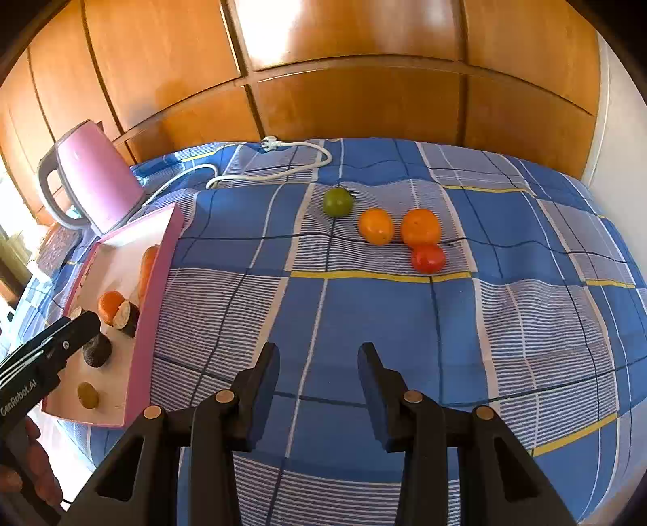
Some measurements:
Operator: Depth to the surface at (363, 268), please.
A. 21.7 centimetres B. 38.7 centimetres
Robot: A
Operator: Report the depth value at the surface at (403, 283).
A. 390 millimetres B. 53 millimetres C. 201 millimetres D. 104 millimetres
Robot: C
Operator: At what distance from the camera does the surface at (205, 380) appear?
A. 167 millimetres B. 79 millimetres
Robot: A
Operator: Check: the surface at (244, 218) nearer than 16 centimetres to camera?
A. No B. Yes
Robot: A
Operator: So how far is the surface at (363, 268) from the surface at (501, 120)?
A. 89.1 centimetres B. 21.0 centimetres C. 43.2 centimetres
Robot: C
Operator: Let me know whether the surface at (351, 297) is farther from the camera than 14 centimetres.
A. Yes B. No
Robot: A
